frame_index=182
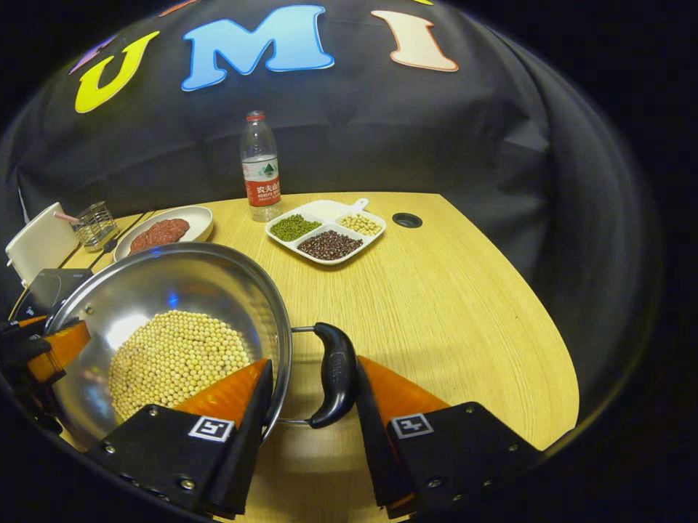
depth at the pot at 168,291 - 197 mm.
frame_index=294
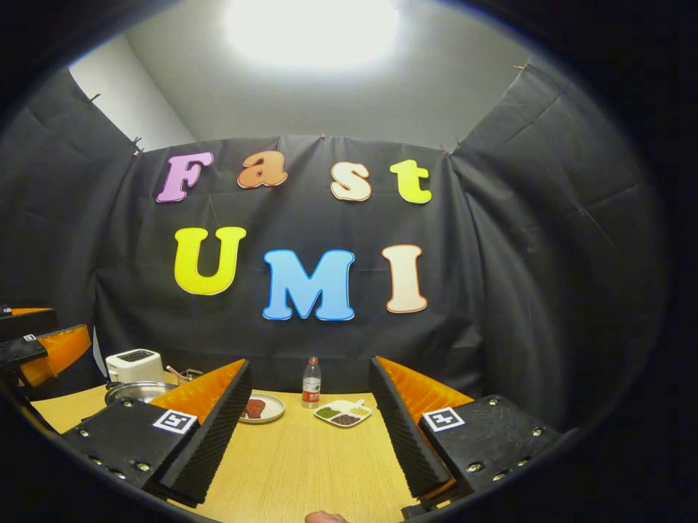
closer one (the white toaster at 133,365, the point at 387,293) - The white toaster at 133,365.
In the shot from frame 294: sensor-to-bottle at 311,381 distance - 661 mm.
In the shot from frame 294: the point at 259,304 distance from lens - 824 mm.
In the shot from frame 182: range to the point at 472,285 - 272 mm.
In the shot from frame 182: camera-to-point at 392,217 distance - 406 mm.
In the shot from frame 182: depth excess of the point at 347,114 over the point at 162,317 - 203 mm.
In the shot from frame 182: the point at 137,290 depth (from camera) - 178 mm.
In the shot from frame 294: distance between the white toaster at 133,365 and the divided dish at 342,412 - 683 mm.
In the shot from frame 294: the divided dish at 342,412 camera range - 598 mm.
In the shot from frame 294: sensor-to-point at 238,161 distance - 974 mm.
